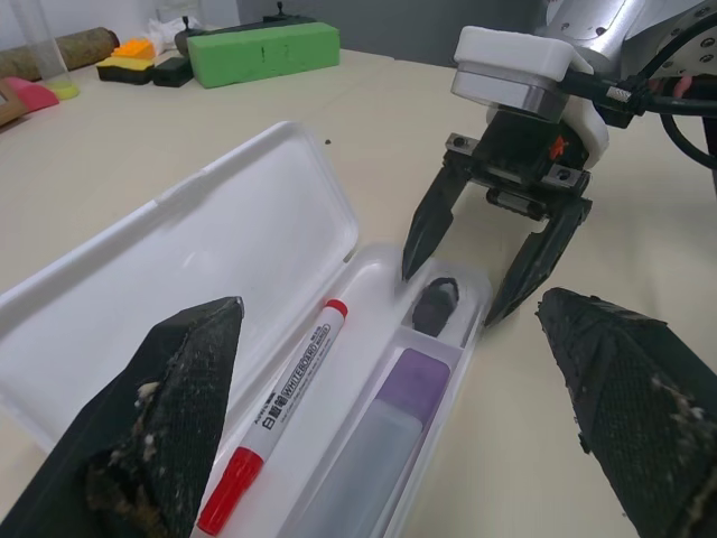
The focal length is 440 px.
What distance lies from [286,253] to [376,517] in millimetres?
137

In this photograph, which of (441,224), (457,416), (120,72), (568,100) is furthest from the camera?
(120,72)

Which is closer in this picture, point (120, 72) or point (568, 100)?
point (568, 100)

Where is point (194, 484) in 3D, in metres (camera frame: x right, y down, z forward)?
(-0.027, 0.035, 0.072)

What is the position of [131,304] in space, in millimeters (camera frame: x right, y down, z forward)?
(-91, 13, 177)

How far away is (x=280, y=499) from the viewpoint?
18.1cm

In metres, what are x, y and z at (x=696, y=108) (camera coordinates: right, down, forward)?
(0.130, -0.063, 0.168)

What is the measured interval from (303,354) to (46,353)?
108mm

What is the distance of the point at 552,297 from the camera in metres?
0.096

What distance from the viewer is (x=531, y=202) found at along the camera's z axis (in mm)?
236

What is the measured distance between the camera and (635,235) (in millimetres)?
324

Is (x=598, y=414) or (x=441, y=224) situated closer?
(x=598, y=414)

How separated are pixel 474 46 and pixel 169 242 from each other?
0.492ft

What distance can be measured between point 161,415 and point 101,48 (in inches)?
28.92

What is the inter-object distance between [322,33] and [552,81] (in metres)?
0.514

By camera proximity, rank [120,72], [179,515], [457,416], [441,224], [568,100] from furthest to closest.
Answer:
[120,72] → [441,224] → [457,416] → [568,100] → [179,515]

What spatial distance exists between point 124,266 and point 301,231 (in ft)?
0.335

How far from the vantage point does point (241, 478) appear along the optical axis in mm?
180

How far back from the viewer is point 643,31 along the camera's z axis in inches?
8.39

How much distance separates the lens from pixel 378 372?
228mm

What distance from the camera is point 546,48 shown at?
0.155 m

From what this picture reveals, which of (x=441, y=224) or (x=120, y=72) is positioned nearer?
(x=441, y=224)

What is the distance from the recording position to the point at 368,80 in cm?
58.4
